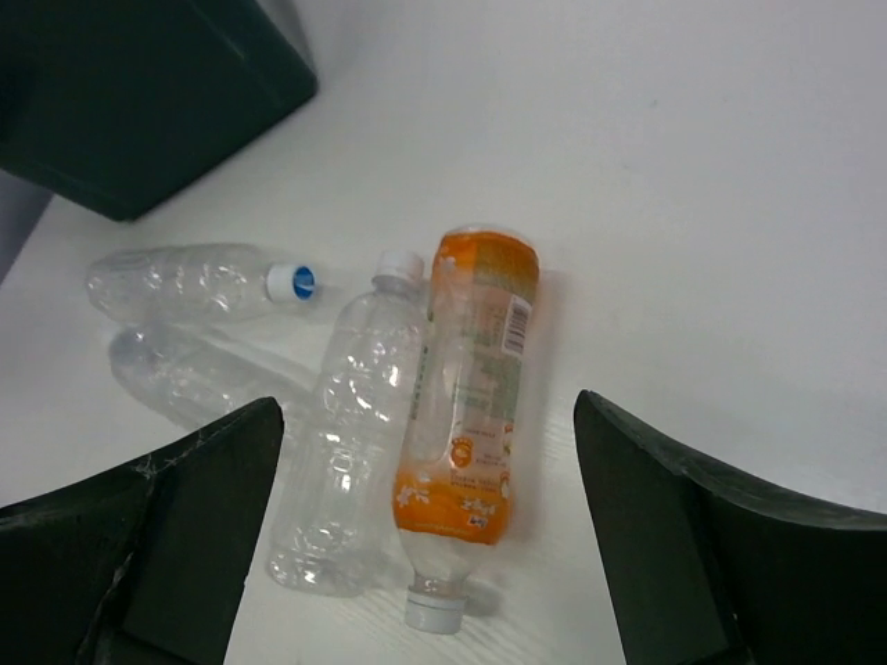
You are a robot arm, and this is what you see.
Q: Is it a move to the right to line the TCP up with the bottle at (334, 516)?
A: no
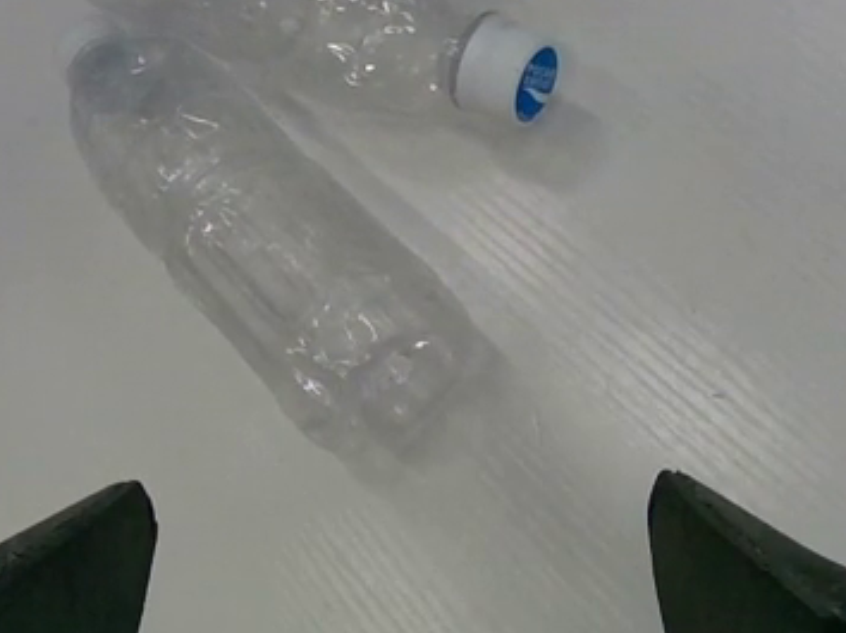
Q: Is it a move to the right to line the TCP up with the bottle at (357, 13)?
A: no
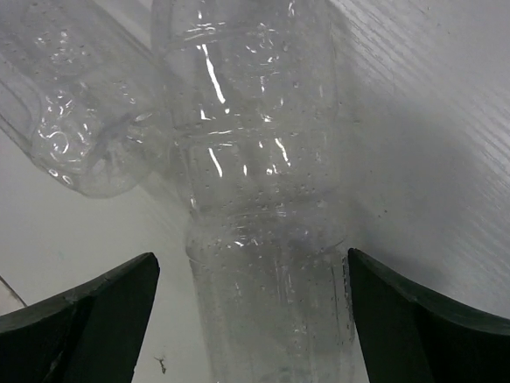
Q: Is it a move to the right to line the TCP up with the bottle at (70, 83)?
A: no
